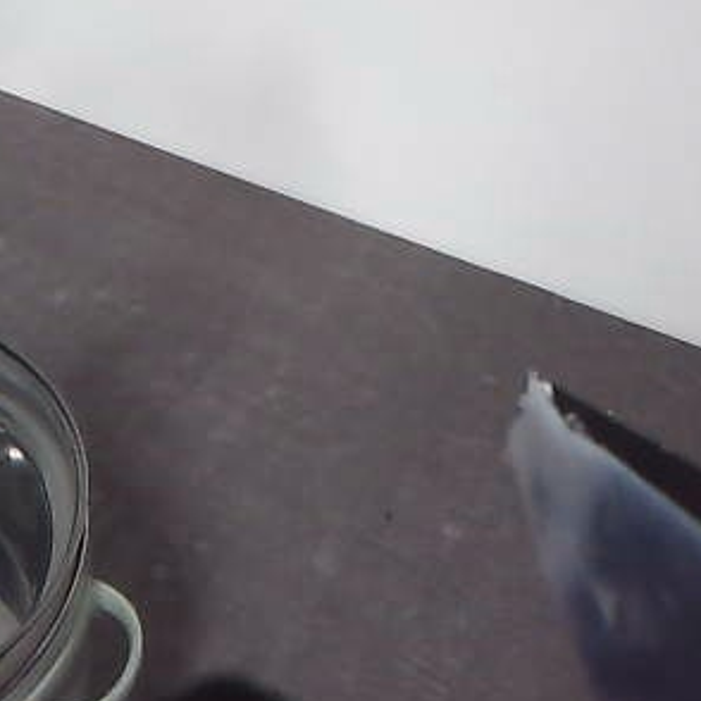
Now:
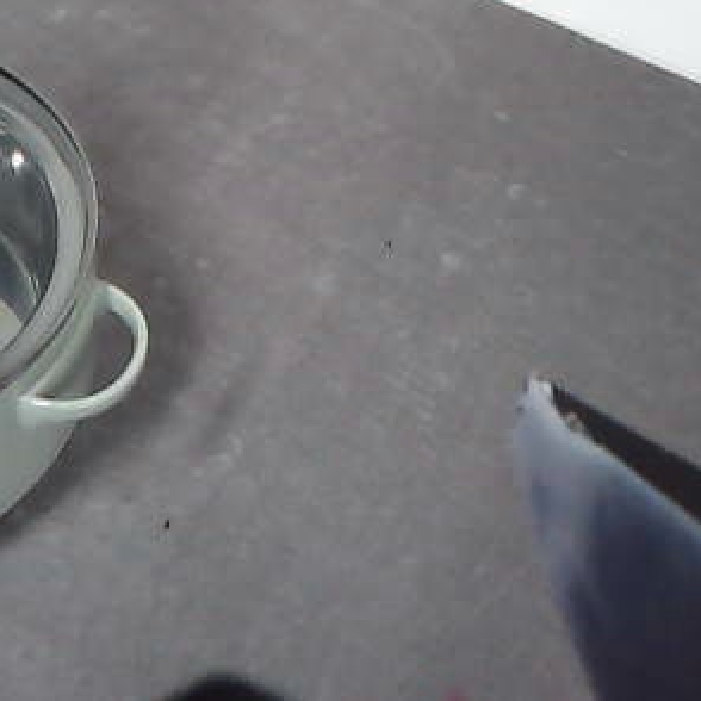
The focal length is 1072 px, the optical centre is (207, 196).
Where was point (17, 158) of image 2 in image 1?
[14, 453]
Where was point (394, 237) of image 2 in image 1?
[392, 509]
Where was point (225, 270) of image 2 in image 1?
[224, 553]
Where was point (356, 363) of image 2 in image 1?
[362, 649]
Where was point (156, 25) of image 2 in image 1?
[150, 304]
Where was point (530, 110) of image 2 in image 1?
[516, 372]
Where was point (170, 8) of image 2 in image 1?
[163, 287]
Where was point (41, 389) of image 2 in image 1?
out of view
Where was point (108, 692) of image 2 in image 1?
out of view
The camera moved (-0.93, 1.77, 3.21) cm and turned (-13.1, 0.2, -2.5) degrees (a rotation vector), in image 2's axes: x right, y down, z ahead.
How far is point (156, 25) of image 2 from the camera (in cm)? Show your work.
Same point in image 1: (150, 304)
Lens distortion: small
With the camera's turn undone = (150, 304) rotated by (13.1, -0.2, 2.5) degrees = (147, 55)
Parallax in y = 55 - 25 = 30 px
Pixels from centre = 55 - 196 = -141 px
Depth = (focal length × move down - pixels from centre × move ahead) / parallax = (1072 × 1.77 - (-141) × 3.21) / 30 = (1897.44 - (-452.61)) / 30 = 2350.05 / 30 = 78.3 cm
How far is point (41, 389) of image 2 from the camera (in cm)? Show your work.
Same point in image 1: out of view, so can't triangulate
Depth ≈ 45.1 cm
